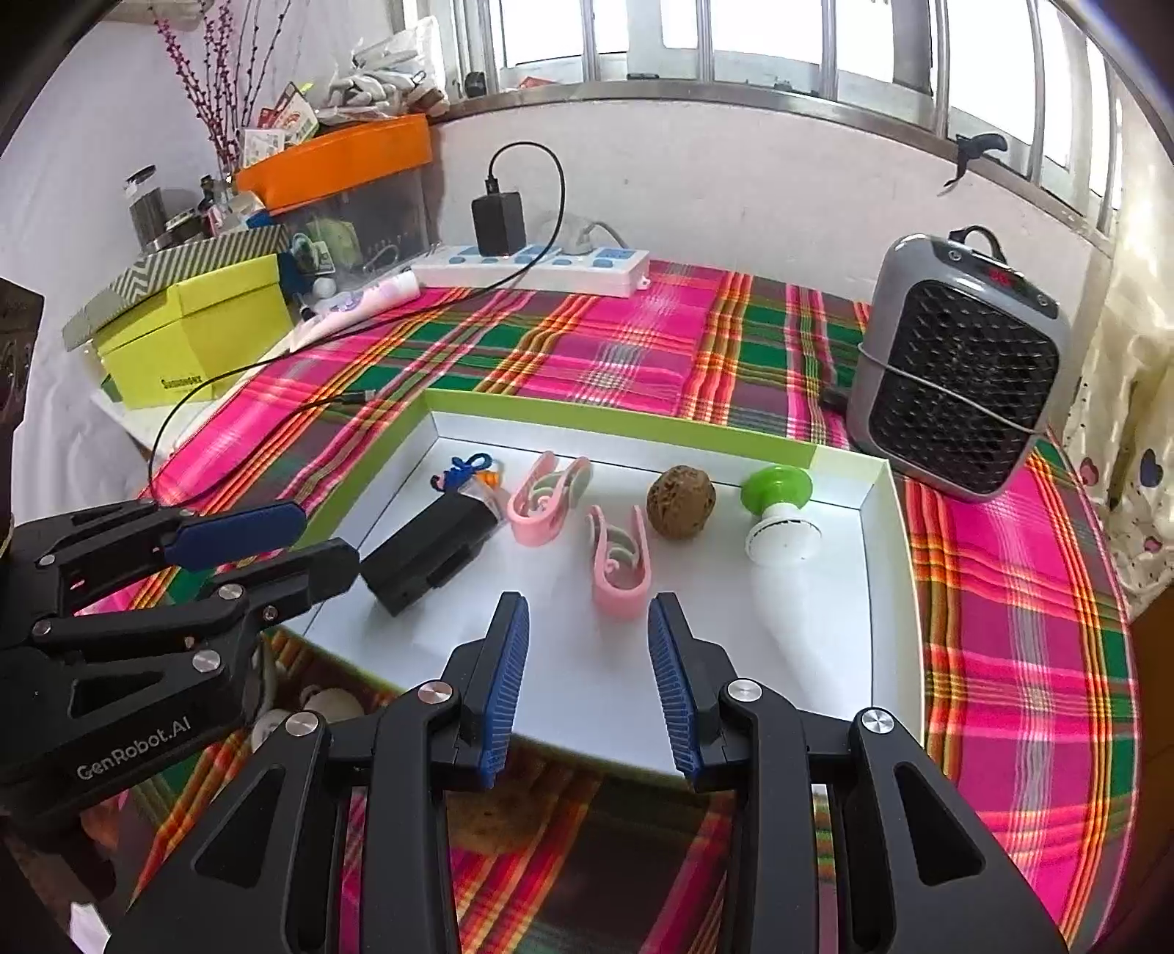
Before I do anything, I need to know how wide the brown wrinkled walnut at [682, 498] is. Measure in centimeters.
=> About 2.7 cm
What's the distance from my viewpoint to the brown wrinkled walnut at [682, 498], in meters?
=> About 0.177 m
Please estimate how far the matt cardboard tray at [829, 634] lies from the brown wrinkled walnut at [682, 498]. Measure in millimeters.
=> About 84 mm
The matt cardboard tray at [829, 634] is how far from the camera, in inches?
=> About 6.2 in
